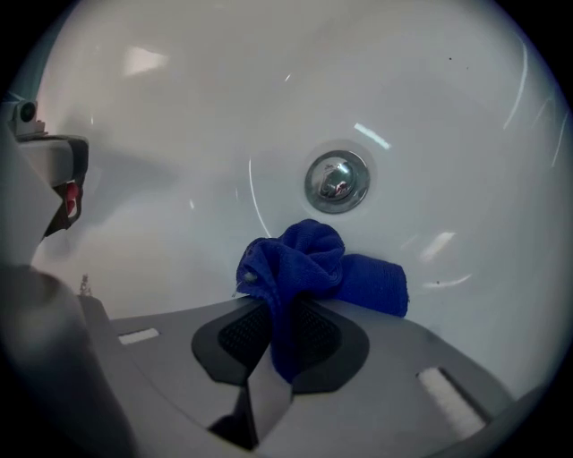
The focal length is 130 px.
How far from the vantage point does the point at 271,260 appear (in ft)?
0.333

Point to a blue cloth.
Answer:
(313,263)

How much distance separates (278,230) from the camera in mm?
181

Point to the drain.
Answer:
[337,182]

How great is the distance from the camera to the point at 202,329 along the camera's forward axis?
0.052 m
